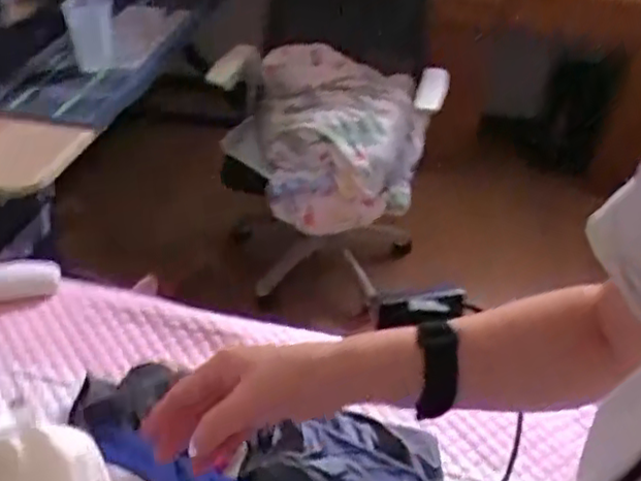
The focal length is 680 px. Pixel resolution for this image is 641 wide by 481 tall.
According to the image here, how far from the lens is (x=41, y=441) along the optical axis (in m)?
0.568

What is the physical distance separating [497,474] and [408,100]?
40.84 inches

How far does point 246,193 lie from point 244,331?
798mm

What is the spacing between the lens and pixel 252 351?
471mm

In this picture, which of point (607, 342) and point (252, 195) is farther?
point (252, 195)

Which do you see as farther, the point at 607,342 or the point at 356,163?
the point at 356,163

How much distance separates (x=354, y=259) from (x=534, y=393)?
4.487 feet

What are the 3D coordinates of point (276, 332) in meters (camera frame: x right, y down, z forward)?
(-0.070, 0.146, 1.083)

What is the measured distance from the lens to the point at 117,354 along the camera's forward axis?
1045 millimetres

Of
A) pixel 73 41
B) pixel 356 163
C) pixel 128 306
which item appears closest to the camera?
pixel 128 306

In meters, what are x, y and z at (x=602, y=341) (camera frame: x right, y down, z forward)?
(0.194, 0.069, 0.470)

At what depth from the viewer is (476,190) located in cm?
193.6

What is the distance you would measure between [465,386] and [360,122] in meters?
1.248

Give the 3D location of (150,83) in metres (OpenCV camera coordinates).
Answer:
(-0.365, -0.337, 1.463)

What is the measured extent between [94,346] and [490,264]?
1.367 meters

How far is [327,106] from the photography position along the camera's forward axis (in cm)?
169.4

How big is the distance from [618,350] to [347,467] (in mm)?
446

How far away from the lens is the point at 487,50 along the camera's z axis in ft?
5.685

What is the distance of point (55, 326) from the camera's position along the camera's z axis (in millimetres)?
1047

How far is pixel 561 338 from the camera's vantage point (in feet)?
1.541

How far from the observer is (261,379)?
46.3 cm

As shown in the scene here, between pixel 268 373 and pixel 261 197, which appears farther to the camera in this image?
pixel 261 197

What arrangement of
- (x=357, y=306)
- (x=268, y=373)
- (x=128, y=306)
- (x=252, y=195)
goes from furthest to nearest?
(x=357, y=306) > (x=252, y=195) > (x=128, y=306) > (x=268, y=373)
